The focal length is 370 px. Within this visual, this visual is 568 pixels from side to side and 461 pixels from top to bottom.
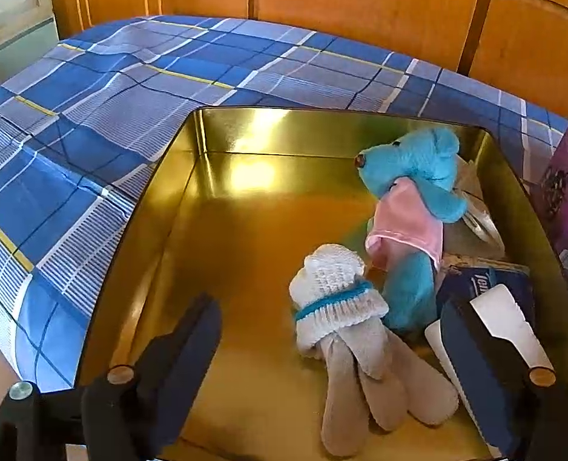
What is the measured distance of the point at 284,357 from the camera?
0.720 feet

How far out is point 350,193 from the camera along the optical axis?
1.015ft

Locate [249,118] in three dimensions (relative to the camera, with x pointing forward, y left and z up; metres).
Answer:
(0.317, 0.031, 0.098)

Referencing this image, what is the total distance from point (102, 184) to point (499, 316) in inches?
12.74

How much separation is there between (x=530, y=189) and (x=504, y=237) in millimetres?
97

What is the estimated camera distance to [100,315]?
184 millimetres

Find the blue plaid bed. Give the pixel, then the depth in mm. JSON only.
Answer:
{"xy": [91, 117], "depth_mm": 384}

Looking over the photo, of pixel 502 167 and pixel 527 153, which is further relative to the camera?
pixel 527 153

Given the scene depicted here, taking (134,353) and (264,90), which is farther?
(264,90)

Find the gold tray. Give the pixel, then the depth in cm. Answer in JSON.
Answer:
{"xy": [139, 262], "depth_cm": 23.5}

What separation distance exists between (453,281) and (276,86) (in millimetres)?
313

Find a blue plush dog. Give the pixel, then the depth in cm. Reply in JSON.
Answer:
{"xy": [412, 213], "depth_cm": 22.1}

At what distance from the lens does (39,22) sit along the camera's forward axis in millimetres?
2379

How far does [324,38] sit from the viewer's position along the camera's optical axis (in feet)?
1.73

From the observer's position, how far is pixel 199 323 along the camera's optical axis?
0.10m

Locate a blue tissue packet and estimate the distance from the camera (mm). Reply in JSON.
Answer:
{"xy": [484, 280], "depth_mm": 215}

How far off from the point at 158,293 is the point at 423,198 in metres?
0.19

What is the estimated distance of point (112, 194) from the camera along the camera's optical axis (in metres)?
0.30

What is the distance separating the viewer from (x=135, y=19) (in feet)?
2.04

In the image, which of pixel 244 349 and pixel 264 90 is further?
pixel 264 90

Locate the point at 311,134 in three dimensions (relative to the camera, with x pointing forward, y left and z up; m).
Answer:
(0.325, -0.024, 0.085)
